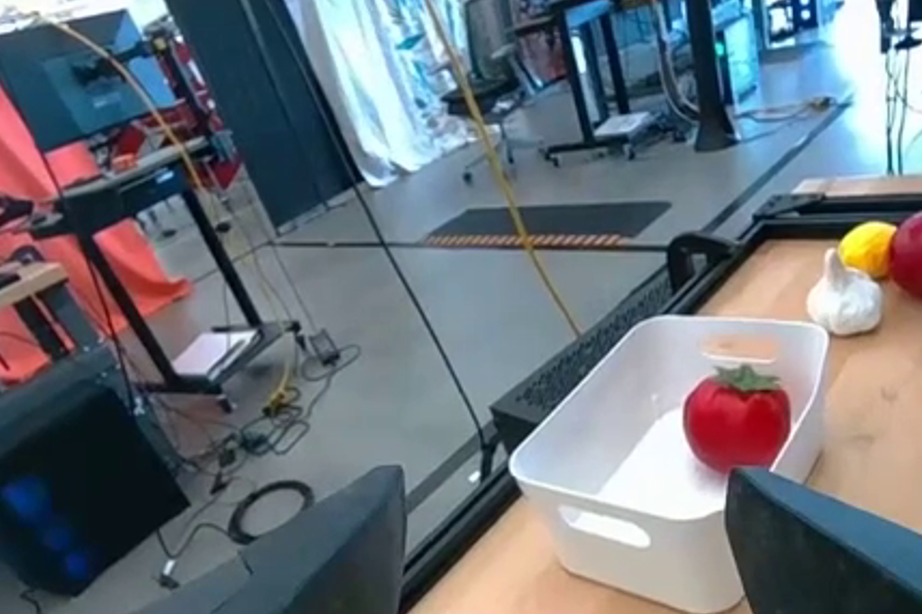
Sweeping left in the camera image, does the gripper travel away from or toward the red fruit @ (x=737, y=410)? Away from
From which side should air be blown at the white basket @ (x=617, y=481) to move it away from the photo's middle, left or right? Left
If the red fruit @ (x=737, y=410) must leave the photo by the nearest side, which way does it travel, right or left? Right
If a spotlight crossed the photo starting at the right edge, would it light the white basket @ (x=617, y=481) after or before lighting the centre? Before
